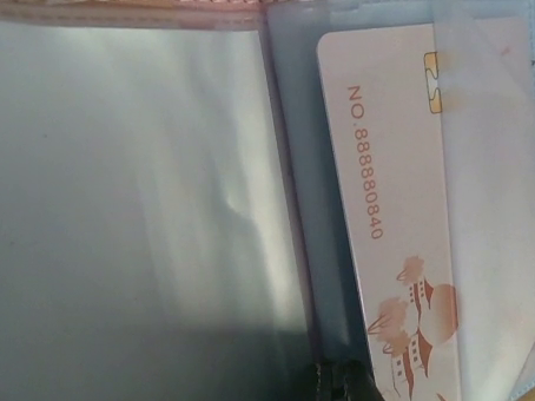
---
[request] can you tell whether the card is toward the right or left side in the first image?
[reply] right
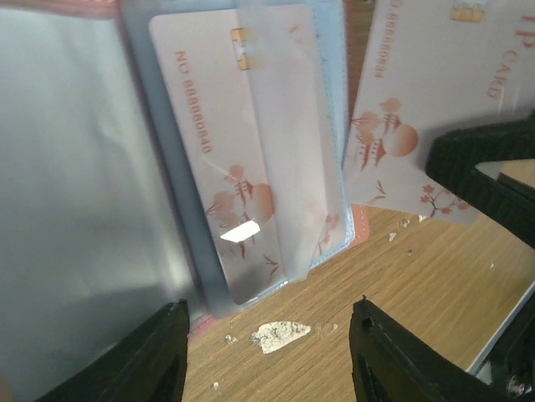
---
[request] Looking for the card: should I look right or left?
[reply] right
